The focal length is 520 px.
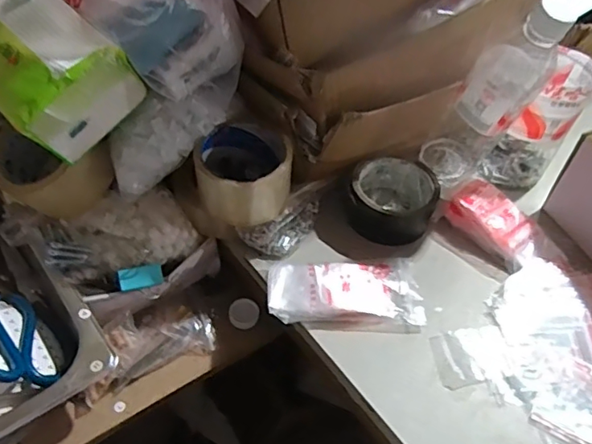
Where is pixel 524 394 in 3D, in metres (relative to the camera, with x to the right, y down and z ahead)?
(0.195, 0.148, 0.443)

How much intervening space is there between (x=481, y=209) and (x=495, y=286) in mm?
82

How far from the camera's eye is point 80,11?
0.465 metres

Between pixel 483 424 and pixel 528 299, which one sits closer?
pixel 483 424

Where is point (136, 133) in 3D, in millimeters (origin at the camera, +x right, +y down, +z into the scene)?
(-146, -80, 479)

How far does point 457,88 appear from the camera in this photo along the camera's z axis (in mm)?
528

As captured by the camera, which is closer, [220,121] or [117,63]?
[117,63]

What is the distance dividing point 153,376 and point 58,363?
89mm

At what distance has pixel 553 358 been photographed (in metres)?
0.466

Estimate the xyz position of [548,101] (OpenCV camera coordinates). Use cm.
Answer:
(24.9, -11.8, 53.0)

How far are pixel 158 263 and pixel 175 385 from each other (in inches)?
4.87

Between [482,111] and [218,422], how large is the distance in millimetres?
588

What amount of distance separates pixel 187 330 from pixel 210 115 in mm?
216

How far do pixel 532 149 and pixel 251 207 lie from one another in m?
0.375

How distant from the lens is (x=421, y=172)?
0.556 m

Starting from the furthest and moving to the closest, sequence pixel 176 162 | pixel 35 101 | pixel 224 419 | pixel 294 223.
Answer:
pixel 224 419 → pixel 294 223 → pixel 176 162 → pixel 35 101

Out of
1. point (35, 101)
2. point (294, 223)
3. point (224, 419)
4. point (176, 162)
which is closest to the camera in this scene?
point (35, 101)

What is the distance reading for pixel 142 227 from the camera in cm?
51.1

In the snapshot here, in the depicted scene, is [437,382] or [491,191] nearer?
[437,382]

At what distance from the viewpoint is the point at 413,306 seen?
0.489m

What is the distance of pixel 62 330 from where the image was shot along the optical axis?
20.51 inches

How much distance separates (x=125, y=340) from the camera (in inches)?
19.41

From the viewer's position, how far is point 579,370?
45.8cm
